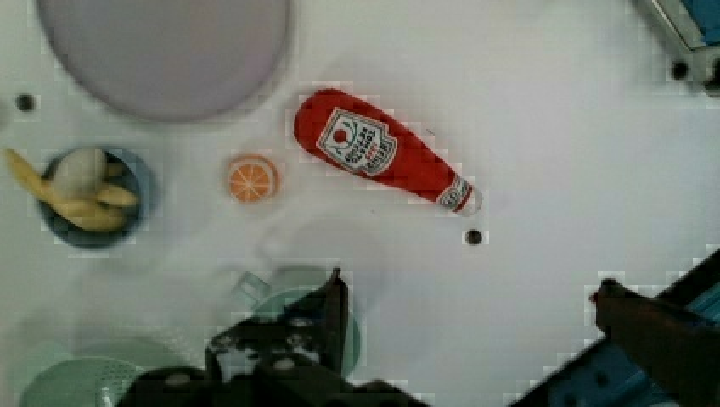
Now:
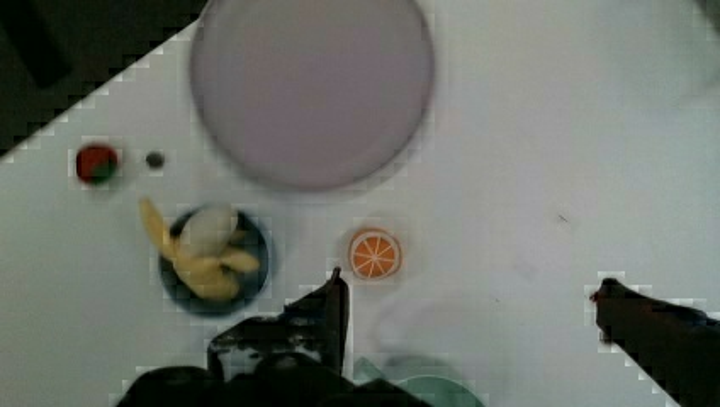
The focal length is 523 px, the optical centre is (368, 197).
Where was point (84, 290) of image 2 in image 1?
hidden
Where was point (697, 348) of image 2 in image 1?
on the gripper
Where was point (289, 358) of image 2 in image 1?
on the gripper
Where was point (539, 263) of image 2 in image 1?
hidden
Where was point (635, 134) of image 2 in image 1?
out of view
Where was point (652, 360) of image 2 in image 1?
on the gripper
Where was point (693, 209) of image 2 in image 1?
out of view
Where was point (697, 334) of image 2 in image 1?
on the gripper
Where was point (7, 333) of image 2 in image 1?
out of view
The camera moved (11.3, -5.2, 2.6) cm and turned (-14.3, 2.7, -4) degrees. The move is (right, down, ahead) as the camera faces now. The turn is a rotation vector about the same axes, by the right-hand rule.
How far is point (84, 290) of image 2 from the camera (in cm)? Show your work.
Match in image 1: hidden, so can't triangulate
Estimated depth: about 55.0 cm
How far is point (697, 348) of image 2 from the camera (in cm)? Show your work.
Match in image 1: it moves with the camera, so can't triangulate
Estimated depth: about 12.0 cm
